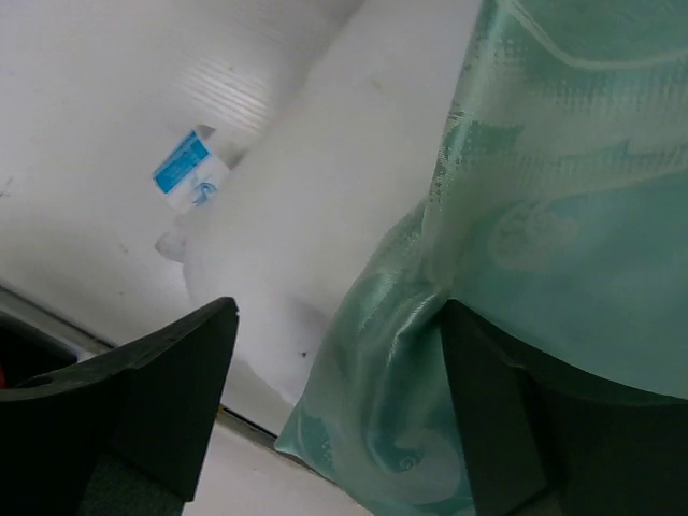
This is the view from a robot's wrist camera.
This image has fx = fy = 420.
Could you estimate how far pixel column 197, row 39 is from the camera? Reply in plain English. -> Depth: 33.5cm.
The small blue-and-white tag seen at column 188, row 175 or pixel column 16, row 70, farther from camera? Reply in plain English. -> Probably pixel column 16, row 70.
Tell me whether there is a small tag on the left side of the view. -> Yes, there is a small tag on the left side.
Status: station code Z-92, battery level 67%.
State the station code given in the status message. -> The station code is Z-92.
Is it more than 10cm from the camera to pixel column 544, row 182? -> yes
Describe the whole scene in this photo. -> Two dark gripper fingers reach in from the bottom, and a shiny green patterned fabric fills the right side. Next to it is a smooth, pale, rounded object with a small blue-and-white tag at its edge. Everything is over a pale surface with a dark line running across the lower left.
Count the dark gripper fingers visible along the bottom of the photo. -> Two.
